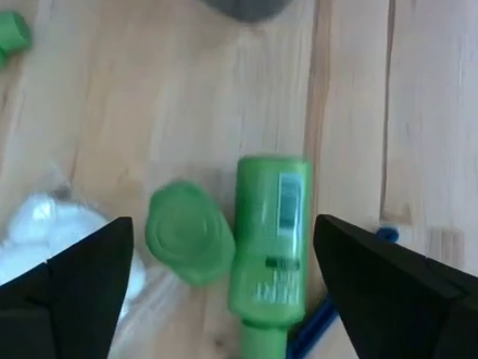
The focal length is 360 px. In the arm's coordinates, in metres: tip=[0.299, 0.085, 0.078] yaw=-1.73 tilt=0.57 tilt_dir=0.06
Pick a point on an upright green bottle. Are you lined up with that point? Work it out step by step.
Upright green bottle: at (188, 231)
Spot straight below the gripper: (232, 234)
Gap right in the picture ≈ -0.012 m
Gap up in the picture ≈ 0.001 m
Picture right, in the arm's axes = (cos(yaw), sin(yaw)) = (cos(-1.73), sin(-1.73)) = (-0.159, -0.987)
Picture up, in the arm's axes = (-sin(yaw), cos(yaw)) = (0.987, -0.159)
Move = gap right × picture right + gap up × picture up = -0.012 × (-0.159, -0.987) + 0.001 × (0.987, -0.159) = (0.003, 0.012) m
Target = tip + move = (0.299, 0.085) + (0.003, 0.012) = (0.302, 0.097) m
Length of the move = √(0.003² + 0.012²) = 0.012 m
Lined up (within 0.02 m)? 0.012 < 0.02, so yes
